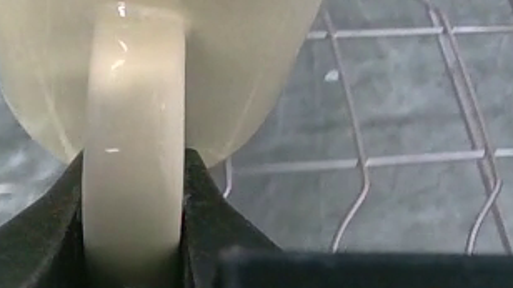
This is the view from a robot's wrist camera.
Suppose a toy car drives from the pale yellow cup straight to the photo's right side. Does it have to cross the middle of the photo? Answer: yes
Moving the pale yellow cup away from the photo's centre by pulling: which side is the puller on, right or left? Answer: left
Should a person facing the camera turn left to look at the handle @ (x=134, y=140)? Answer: no
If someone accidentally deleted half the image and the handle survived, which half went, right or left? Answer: right
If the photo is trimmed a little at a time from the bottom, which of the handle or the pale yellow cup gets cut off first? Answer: the handle
